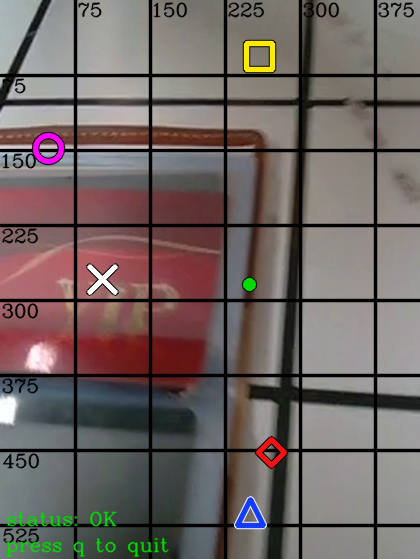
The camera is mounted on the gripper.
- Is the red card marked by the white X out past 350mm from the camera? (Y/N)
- N
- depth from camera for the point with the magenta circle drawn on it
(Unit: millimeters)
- approx. 202mm
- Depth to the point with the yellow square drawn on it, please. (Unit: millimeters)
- approx. 225mm
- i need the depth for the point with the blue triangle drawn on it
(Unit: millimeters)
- approx. 135mm
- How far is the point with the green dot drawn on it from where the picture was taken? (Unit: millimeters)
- approx. 167mm
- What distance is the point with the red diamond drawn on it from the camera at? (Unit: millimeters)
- approx. 142mm
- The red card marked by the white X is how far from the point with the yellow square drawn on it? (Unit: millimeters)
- approx. 107mm
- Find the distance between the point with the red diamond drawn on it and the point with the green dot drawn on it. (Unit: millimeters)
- approx. 43mm
